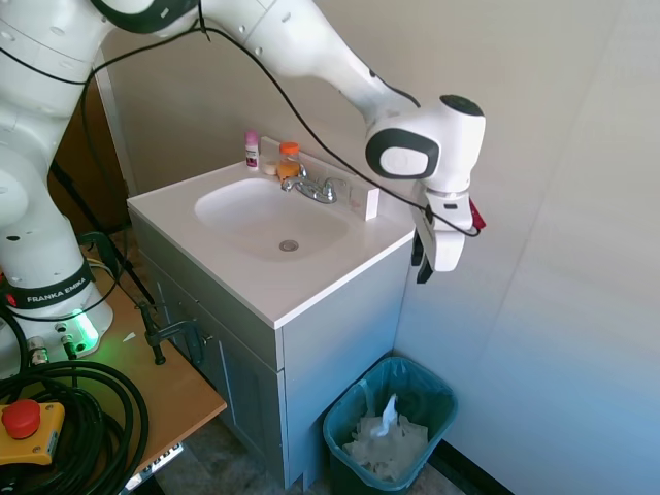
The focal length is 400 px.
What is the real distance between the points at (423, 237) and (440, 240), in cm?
8.5
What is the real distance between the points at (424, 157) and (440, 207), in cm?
8.7
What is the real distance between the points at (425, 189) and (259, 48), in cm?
31.8
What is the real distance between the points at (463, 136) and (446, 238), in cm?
15.4
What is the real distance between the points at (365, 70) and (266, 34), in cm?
19.7
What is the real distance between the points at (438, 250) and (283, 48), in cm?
36.5
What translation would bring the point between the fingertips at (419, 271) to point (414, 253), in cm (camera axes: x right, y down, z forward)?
-1.1, -3.7, -0.3
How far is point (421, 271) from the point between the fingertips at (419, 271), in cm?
4.9
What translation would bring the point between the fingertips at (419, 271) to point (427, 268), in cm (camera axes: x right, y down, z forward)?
0.3, -0.9, -5.5
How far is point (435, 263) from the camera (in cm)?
65.1
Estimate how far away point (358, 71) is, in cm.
63.2
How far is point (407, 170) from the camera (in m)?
0.598
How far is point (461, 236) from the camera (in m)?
0.630
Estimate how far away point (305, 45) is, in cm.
51.4
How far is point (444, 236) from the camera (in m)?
0.628
